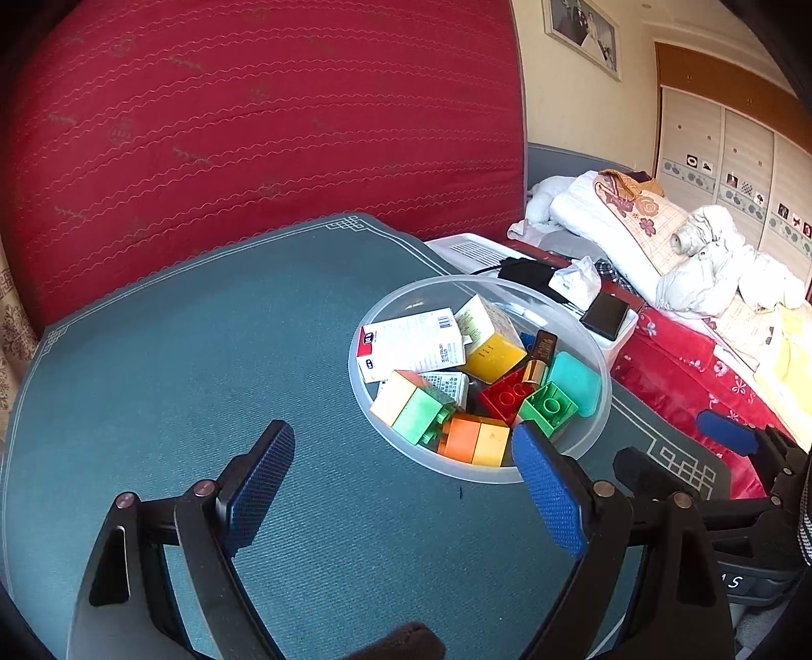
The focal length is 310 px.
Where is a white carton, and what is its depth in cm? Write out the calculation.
Position in the image: (411, 345)
Endpoints: (355, 356), (461, 335)
Size in the image = sqrt((461 - 355)^2 + (356 - 335)^2) = 108 px
Actual size ≈ 7.6 cm
Depth = focal length * actual size / size in the image = 310 * 7.6 / 108 = 21.8 cm
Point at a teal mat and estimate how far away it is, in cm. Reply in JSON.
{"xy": [177, 355], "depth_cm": 28.8}
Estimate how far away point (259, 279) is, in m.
0.410
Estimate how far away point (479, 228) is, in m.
0.986
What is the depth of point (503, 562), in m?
0.150
